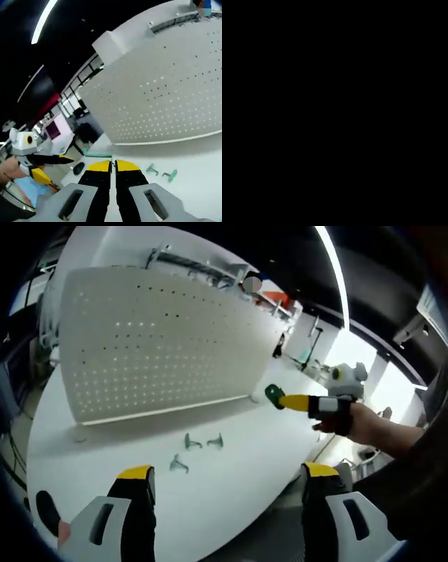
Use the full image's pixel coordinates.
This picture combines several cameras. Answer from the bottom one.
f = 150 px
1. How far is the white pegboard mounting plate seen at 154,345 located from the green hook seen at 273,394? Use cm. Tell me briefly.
roughly 26.9 centimeters
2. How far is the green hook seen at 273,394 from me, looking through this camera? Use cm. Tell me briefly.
22.5 centimeters or so.
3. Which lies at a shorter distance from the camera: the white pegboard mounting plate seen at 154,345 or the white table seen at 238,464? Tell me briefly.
Closer: the white pegboard mounting plate
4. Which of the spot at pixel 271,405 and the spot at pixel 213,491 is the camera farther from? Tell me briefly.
Farther: the spot at pixel 271,405
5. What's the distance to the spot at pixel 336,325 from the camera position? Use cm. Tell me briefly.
Maybe 377.6 centimeters.
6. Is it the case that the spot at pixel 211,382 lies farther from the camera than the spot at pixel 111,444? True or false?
true
